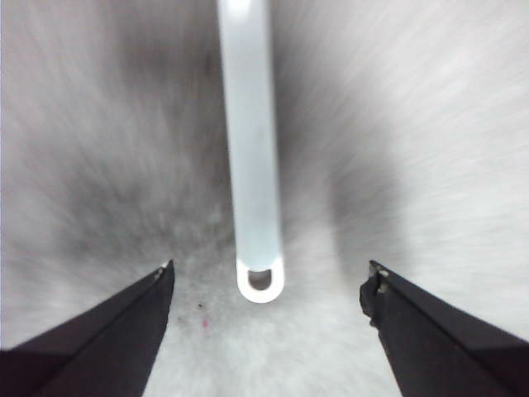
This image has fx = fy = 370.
[INFO] the handle distance from fingertips: 59 mm
